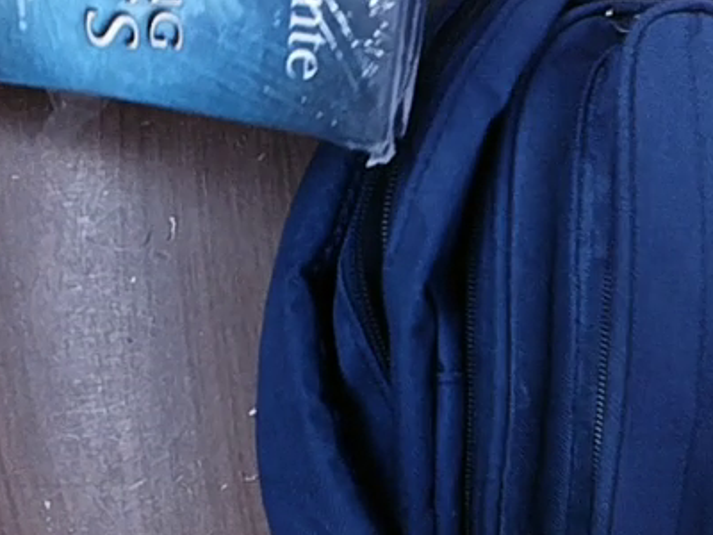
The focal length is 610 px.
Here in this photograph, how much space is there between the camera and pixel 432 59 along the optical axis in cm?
15.2

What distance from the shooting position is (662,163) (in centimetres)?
14.7

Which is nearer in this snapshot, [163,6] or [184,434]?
[163,6]

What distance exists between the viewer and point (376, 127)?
0.13m

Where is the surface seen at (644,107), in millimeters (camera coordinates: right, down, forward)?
(78, -44, 148)

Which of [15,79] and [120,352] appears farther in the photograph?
[120,352]

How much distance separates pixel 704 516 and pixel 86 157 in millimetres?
230

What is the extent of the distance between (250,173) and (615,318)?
0.13m

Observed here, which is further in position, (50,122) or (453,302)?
(50,122)

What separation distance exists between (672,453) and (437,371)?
0.07m

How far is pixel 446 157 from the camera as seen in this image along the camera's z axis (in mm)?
141

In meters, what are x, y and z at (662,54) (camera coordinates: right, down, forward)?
(0.088, -0.063, 0.153)

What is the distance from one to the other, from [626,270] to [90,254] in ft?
0.56

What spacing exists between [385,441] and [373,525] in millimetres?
22

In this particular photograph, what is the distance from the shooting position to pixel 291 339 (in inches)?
5.75

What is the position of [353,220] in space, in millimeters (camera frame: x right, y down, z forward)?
(-1, -12, 149)

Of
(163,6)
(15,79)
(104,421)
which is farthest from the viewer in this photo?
(104,421)

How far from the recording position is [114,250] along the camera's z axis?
0.20 m

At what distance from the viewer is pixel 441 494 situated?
0.14m

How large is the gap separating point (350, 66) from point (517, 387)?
8.7cm

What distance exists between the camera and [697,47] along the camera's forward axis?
15.7 centimetres

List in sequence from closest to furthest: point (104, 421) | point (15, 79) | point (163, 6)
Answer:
point (163, 6) → point (15, 79) → point (104, 421)

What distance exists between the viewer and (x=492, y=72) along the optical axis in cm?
14.8
